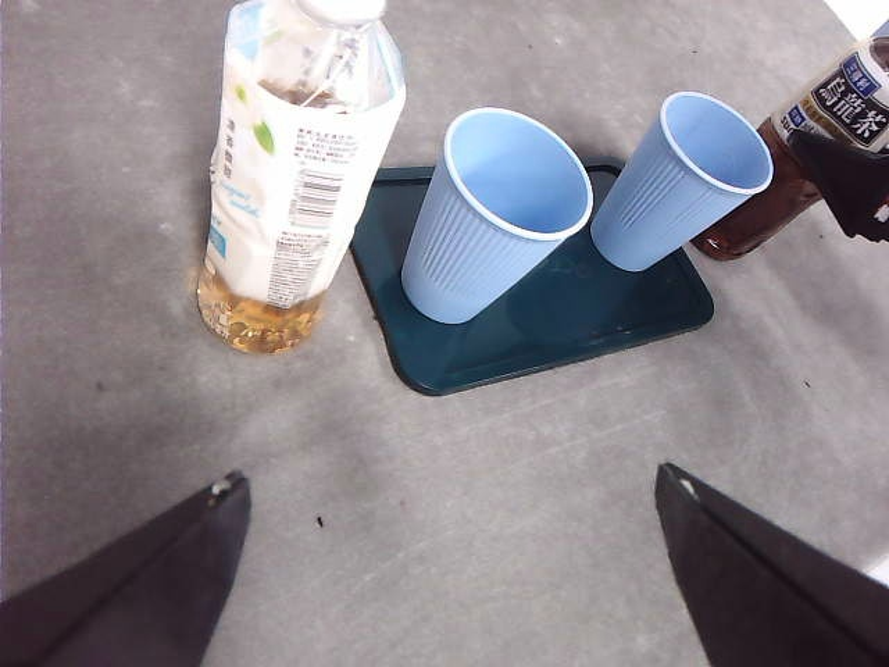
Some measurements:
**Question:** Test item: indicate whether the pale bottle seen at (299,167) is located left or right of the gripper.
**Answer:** left

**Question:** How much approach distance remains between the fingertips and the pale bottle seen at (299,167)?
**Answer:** ~12.2 cm

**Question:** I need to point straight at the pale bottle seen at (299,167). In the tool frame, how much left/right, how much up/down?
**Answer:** left 5.5 cm; up 4.8 cm

